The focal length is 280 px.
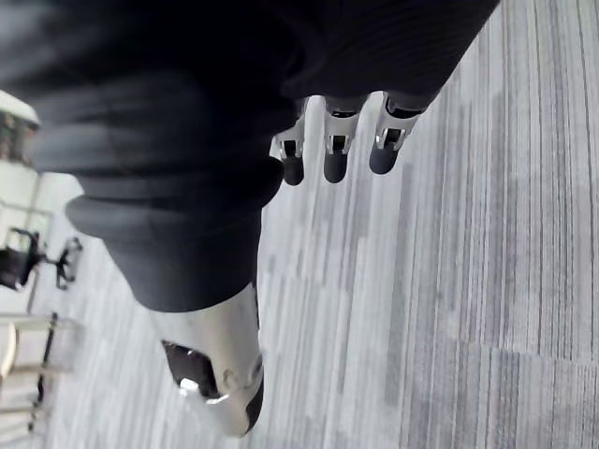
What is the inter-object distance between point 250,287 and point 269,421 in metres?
0.83

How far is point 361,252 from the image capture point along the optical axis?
2.116ft

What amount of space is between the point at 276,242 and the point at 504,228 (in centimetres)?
56.7

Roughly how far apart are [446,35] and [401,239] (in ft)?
1.82

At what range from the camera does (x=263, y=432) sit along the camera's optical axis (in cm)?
74.7

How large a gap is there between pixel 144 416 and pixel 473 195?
149.1cm

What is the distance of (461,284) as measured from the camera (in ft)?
1.60

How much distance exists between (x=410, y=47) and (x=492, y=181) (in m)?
0.54

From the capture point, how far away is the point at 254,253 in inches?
2.65

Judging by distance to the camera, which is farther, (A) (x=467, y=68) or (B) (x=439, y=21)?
(A) (x=467, y=68)

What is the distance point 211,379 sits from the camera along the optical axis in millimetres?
66

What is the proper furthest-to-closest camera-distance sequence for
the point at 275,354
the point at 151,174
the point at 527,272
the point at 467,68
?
1. the point at 275,354
2. the point at 467,68
3. the point at 527,272
4. the point at 151,174

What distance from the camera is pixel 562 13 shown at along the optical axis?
466mm

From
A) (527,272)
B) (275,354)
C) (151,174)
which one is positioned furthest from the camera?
(275,354)

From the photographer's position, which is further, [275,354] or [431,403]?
[275,354]

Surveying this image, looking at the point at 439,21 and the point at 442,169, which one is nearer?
the point at 439,21

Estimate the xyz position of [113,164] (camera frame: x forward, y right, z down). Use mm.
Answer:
(47, -30, -12)

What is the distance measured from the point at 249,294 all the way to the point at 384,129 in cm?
11.9

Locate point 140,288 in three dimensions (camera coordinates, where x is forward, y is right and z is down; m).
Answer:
(0.060, -0.032, 0.011)

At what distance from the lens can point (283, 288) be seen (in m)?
0.81

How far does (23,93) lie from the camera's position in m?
0.04

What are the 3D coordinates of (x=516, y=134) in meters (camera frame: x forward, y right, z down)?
(0.484, 0.385, -0.173)

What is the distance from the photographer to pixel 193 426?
0.97 metres
